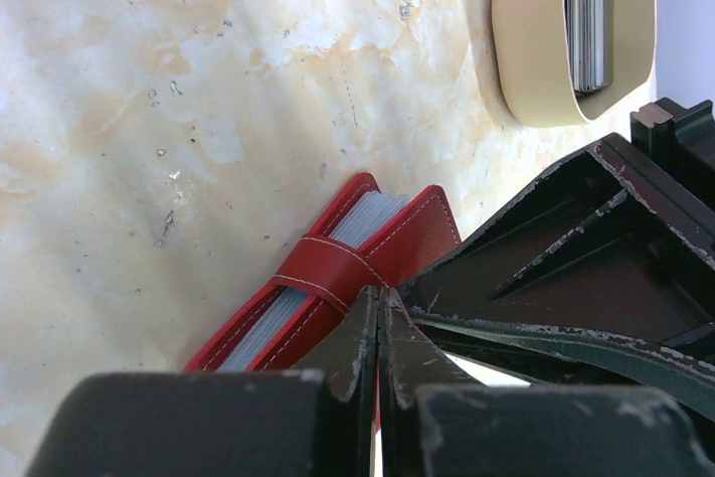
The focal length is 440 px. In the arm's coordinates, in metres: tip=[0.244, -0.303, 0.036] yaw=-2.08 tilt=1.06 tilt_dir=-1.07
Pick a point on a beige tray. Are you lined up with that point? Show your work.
Beige tray: pixel (528, 20)
Where the gripper would land if it went straight down: (377, 298)
Offset right in the image: about 0.111 m
Offset up in the image: about 0.131 m
Image right, in the arm's axes = (cos(yaw), sin(yaw)) = (cos(-2.08), sin(-2.08)) = (-0.487, -0.873)
Image up, in the arm's axes = (-sin(yaw), cos(yaw)) = (0.873, -0.487)
Move = offset right * image right + offset up * image up = 0.111 * (-0.487, -0.873) + 0.131 * (0.873, -0.487) = (0.060, -0.161) m
Goal = tip + move = (0.244, -0.303) + (0.060, -0.161) = (0.304, -0.464) m
Length of the move = sqrt(0.060^2 + (-0.161)^2) = 0.172 m
Lined up (within 0.02 m)? 0.172 >= 0.02, so no
